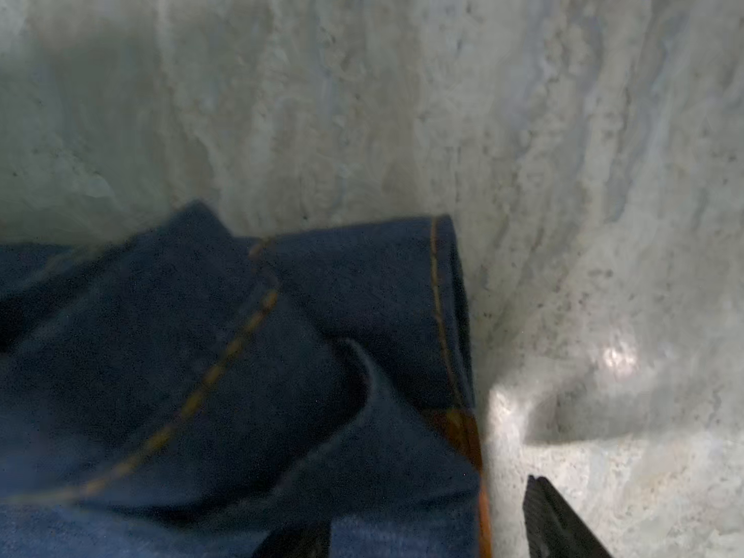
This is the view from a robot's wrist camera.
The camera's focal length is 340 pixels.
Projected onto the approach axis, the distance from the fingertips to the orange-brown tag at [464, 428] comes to 0.9 cm.
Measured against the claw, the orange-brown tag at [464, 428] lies right.
